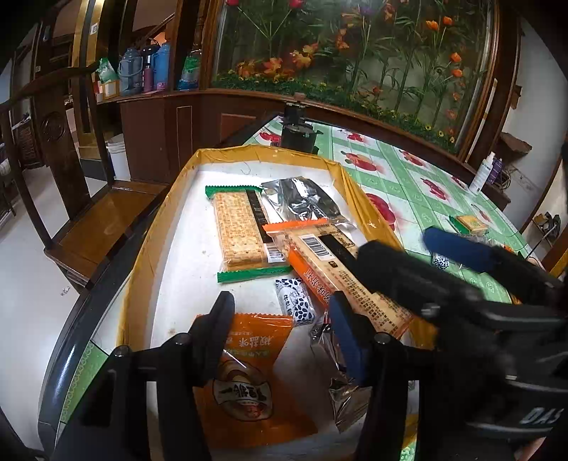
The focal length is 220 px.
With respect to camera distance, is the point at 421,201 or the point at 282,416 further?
the point at 421,201

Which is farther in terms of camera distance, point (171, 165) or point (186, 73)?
point (171, 165)

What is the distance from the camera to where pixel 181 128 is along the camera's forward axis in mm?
1154

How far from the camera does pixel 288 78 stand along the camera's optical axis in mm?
1023

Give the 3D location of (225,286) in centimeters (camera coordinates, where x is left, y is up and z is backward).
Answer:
(4.2, -3.5, -15.6)

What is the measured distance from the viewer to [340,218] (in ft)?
0.706

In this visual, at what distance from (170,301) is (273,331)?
78 mm

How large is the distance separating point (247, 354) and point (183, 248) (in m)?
0.105

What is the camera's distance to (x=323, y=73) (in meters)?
0.985

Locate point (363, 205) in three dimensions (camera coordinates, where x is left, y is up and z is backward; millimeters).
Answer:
(-86, 35, -218)

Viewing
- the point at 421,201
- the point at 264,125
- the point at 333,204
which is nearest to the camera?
the point at 333,204

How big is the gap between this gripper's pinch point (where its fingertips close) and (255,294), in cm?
3.3

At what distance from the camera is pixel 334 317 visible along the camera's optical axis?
105 millimetres

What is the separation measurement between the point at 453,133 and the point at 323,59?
987mm

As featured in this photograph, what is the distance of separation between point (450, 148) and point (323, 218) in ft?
5.076

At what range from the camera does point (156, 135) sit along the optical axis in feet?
3.665

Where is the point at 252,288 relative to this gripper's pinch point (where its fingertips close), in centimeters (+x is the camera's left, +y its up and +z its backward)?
(2.2, -0.2, -2.9)

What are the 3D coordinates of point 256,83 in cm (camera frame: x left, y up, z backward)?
(15.0, 91.4, -104.5)

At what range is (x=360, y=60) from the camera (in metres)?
0.894

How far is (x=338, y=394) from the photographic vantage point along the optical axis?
3.93 inches

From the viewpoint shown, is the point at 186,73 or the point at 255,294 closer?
the point at 255,294

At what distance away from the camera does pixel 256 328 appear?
110 millimetres

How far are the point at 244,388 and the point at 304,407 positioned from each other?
0.128 ft

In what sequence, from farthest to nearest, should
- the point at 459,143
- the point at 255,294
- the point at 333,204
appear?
1. the point at 459,143
2. the point at 333,204
3. the point at 255,294

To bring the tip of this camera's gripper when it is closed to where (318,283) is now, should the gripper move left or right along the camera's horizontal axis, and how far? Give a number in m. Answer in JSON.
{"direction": "right", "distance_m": 0.024}

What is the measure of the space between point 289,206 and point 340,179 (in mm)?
95

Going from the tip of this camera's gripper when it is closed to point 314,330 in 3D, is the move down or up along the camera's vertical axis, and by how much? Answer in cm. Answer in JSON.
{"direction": "down", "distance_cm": 2.5}
